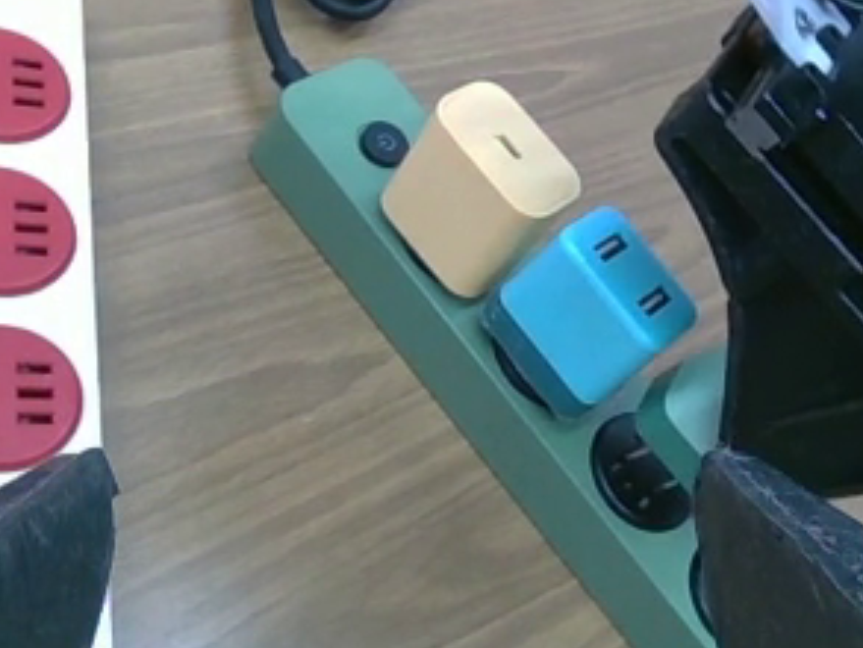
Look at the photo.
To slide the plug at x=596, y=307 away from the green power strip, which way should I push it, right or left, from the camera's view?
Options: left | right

right

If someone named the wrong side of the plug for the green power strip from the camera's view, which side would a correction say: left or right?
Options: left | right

left

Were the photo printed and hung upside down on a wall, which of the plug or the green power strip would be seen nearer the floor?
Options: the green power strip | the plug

the green power strip

